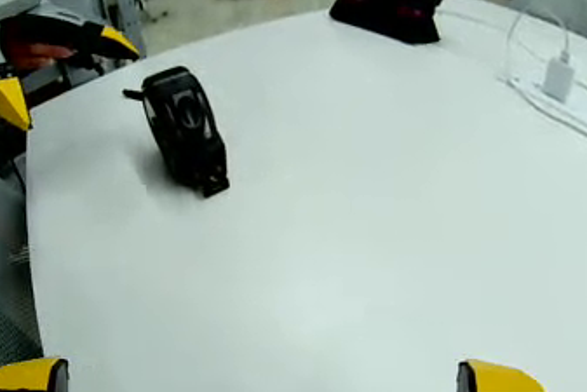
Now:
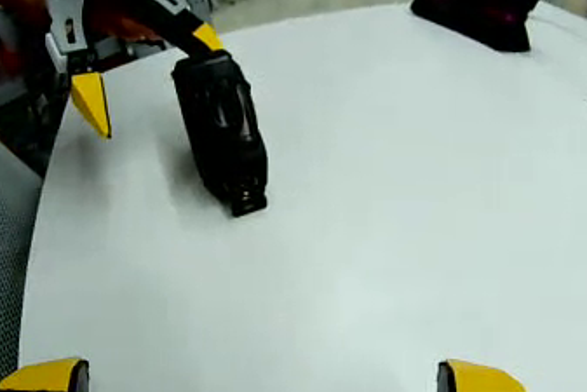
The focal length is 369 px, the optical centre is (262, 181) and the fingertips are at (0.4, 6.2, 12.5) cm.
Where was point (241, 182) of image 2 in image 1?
[207, 169]
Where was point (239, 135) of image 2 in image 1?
[202, 132]
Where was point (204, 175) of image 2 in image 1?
[173, 169]
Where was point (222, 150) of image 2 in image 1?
[188, 147]
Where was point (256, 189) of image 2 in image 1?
[220, 174]
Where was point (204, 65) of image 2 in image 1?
[169, 79]
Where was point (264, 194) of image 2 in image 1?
[226, 177]
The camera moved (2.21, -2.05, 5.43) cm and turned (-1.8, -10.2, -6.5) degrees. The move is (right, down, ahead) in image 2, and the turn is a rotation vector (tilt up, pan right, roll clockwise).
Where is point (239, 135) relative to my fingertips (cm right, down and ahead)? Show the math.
Match in image 1: (202, 132)
Lens distortion: small
Without the rotation = (202, 132) rotated by (1.8, 10.2, 6.5) degrees = (274, 118)
Disparity in x = 274 − 239 = 35 px
Pixels from centre = 274 − 262 = 12 px
Depth = (focal length × move right − pixels from centre × move ahead) ÷ disparity = (369 × 2.21 − 12 × 5.43) ÷ 35 = (815.49 − 65.16) ÷ 35 = 750.33 ÷ 35 = 21.4 cm
Right of the camera = (x − centre x) × depth ÷ focal length = (239 − 262) × 21.4 ÷ 369 = -1.3 cm
Down from the camera = (y − centre y) × depth ÷ focal length = (135 − 181) × 21.4 ÷ 369 = -2.7 cm
Offset = (right, down, depth) − fingertips = (-1.3, -2.7, 21.4) − (0.4, 6.2, 12.5) = (-1.7, -8.9, 8.9) cm
Between the fingers? no
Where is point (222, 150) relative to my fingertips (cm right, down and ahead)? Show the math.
Match in image 1: (188, 147)
Lens distortion: small
Without the rotation = (188, 147) rotated by (1.8, 10.2, 6.5) degrees = (259, 132)
Disparity in x = 259 − 222 = 37 px
Pixels from centre = 259 − 262 = -3 px
Depth = (focal length × move right − pixels from centre × move ahead) ÷ disparity = (369 × 2.21 − (-3) × 5.43) ÷ 37 = (815.49 − (-16.29)) ÷ 37 = 831.78 ÷ 37 = 22.5 cm
Right of the camera = (x − centre x) × depth ÷ focal length = (222 − 262) × 22.5 ÷ 369 = -2.4 cm
Down from the camera = (y − centre y) × depth ÷ focal length = (150 − 181) × 22.5 ÷ 369 = -1.9 cm
Offset = (right, down, depth) − fingertips = (-2.4, -1.9, 22.5) − (0.4, 6.2, 12.5) = (-2.8, -8.1, 10.0) cm
Between the fingers? no
